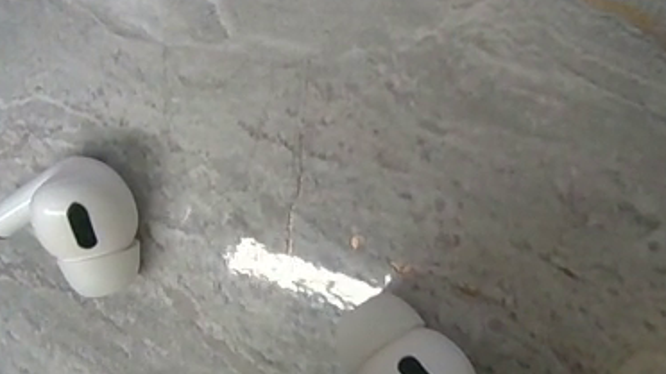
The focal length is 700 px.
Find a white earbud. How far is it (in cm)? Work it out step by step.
Position in the image: (81, 210)
Endpoints: (54, 255), (111, 168)
Span in pixels = sqrt((111 - 54)**2 + (255 - 168)**2) = 104 px
Real span ~ 1.6 cm
Depth = focal length * real span / span in pixels = 700 * 1.6 / 104 = 10.8 cm
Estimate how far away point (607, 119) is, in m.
0.088
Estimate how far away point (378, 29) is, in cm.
9.6
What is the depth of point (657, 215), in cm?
8.8
